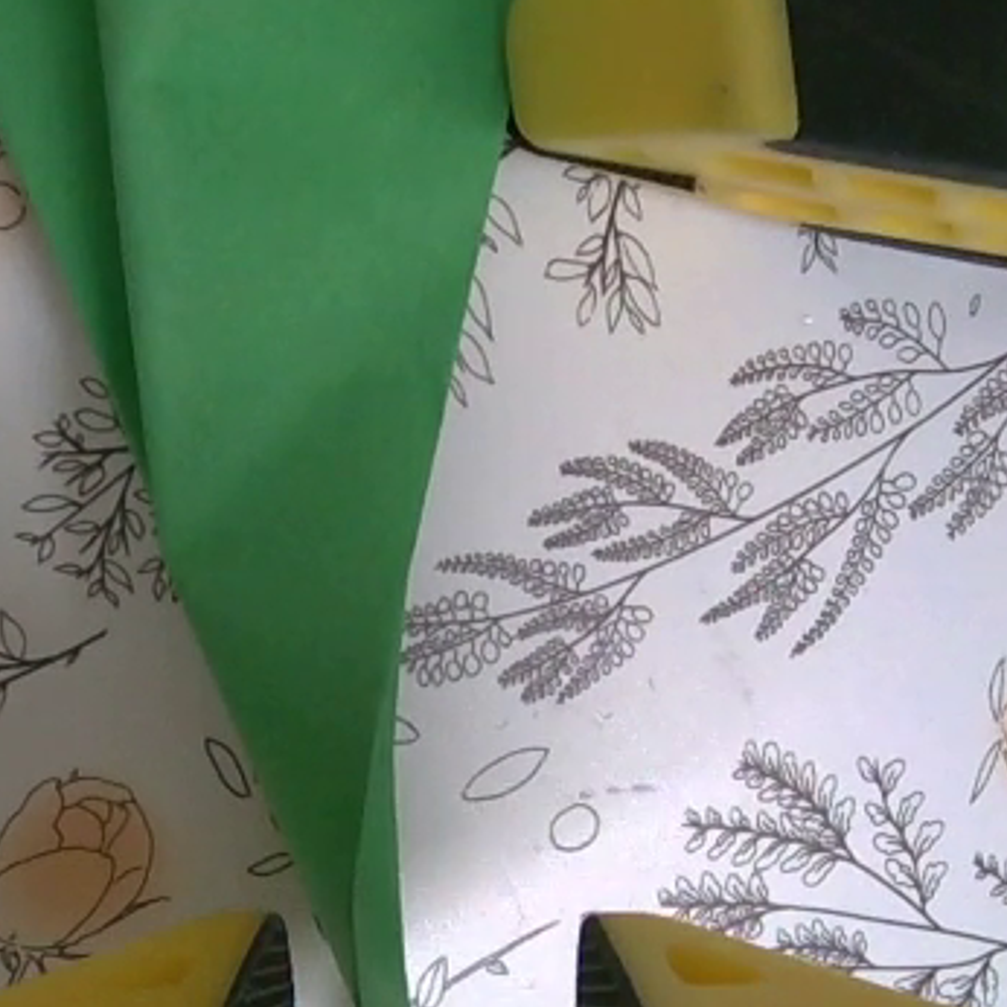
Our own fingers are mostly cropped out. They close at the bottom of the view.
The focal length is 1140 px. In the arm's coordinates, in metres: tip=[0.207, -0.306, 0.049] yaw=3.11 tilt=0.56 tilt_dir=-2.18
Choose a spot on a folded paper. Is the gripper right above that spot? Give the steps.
Folded paper: at (263, 286)
Going straight down, the gripper lands at: (344, 873)
Error right in the picture ~ -0.009 m
Error up in the picture ~ 0.062 m
Picture right, in the arm's axes = (cos(yaw), sin(yaw)) = (cos(3.11), sin(3.11)) = (-1.000, 0.032)
Picture up, in the arm's axes = (-sin(yaw), cos(yaw)) = (-0.032, -1.000)
Move = error right * picture right + error up * picture up = -0.009 * (-1.000, 0.032) + 0.062 * (-0.032, -1.000) = (0.007, -0.062) m
Goal = tip + move = (0.207, -0.306) + (0.007, -0.062) = (0.214, -0.368) m
Distance to move = sqrt(0.007**2 + (-0.062)**2) = 0.062 m
Lined up (within 0.02 m)? 0.062 >= 0.02, so no
